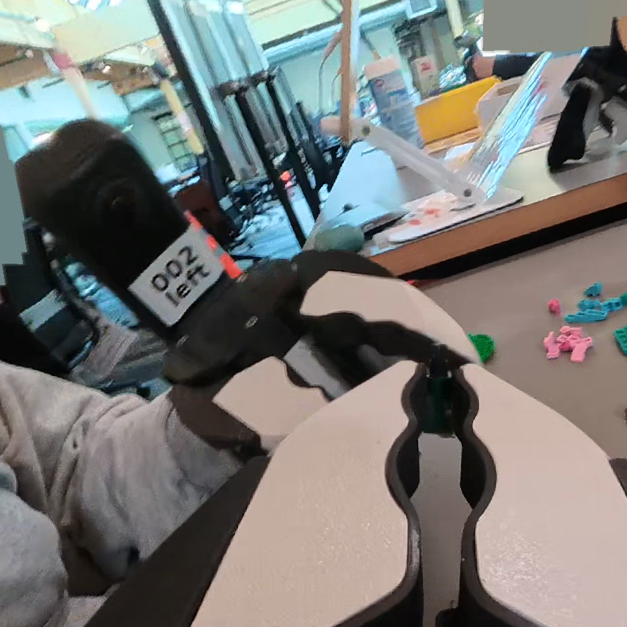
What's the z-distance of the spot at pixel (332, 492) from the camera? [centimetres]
8.6 cm

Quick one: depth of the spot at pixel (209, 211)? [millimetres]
4345 mm

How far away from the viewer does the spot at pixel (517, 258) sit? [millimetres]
590 mm

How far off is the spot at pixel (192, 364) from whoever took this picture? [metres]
0.240 m

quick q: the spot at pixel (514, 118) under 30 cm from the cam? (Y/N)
N

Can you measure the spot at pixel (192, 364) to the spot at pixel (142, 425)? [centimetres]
12.5 cm

